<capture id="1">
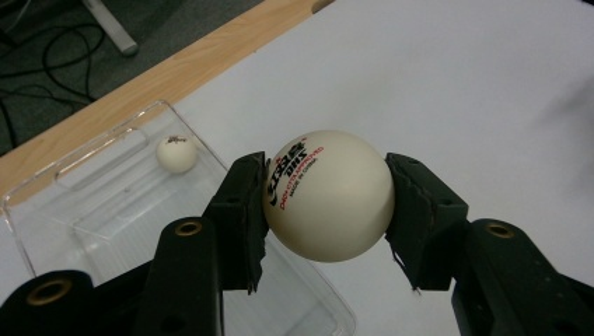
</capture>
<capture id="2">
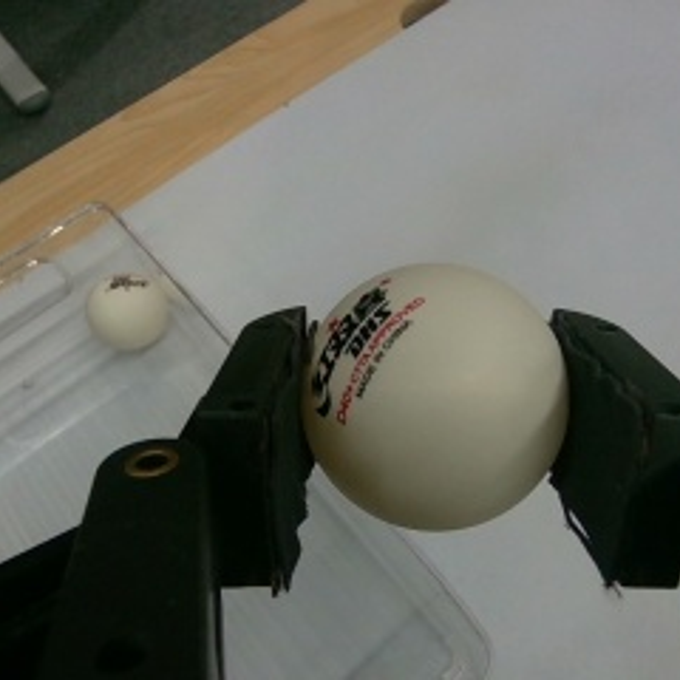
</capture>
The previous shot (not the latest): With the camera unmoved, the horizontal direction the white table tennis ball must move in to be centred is right.
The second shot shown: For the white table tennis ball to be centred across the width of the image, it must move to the right.
